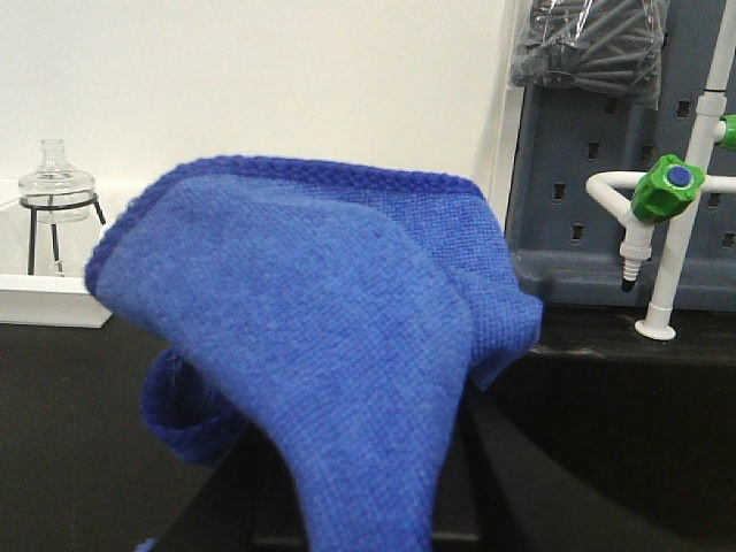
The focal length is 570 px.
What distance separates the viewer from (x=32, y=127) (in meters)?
0.78

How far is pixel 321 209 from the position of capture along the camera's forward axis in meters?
0.11

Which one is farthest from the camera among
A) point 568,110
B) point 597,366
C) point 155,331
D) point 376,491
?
point 568,110

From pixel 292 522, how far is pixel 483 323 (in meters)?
0.05

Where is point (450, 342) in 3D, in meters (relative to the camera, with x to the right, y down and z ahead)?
(0.014, 0.014, 0.096)

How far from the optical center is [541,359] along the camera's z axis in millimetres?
636

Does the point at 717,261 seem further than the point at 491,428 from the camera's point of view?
Yes

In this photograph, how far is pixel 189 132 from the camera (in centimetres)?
77.9

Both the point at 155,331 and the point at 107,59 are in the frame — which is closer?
the point at 155,331

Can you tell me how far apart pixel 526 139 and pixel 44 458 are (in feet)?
2.06

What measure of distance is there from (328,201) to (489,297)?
0.04 m

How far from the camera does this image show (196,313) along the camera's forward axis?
0.325 ft

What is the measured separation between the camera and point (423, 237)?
0.394 feet

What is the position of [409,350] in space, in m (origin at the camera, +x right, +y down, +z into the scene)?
(0.007, 0.015, 0.092)

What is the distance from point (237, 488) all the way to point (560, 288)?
0.69 meters

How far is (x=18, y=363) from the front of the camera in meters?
0.56

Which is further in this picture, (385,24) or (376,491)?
(385,24)

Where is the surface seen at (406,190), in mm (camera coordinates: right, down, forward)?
(8, -15, 124)

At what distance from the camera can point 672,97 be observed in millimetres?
714

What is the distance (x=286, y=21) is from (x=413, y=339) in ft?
2.36

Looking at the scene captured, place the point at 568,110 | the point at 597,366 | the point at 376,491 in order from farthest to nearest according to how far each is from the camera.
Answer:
the point at 568,110 → the point at 597,366 → the point at 376,491

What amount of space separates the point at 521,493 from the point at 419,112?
2.407 ft

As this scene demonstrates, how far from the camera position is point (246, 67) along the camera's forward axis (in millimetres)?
750
